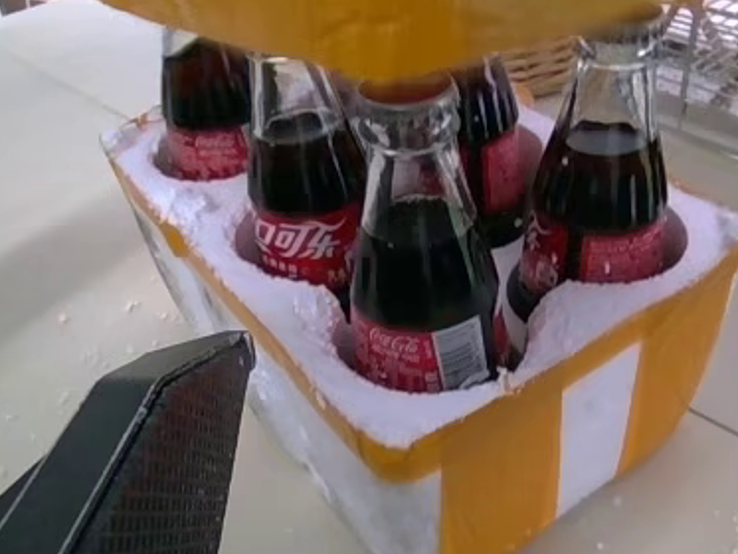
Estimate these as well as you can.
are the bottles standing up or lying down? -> They're all standing upright.
Please report the distance between the lens and the cola bottles at (420, 270). (Unit: centimeters) -> 21.4
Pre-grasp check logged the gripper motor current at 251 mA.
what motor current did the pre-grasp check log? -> 251 mA
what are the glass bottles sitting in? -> They're sitting in the holes of a white foam box with yellow tape on it.
Quick sanity check: the point at (78, 537) more than 4 centimeters out from the camera? -> yep
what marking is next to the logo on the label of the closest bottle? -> There's a barcode printed beside the logo.
